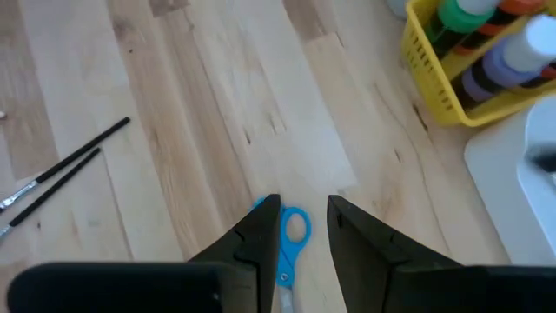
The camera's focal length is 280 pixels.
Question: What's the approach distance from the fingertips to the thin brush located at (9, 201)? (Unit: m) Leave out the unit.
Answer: 0.139

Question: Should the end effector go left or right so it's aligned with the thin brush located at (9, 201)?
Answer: left

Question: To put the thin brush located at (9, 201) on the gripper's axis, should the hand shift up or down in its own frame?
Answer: down

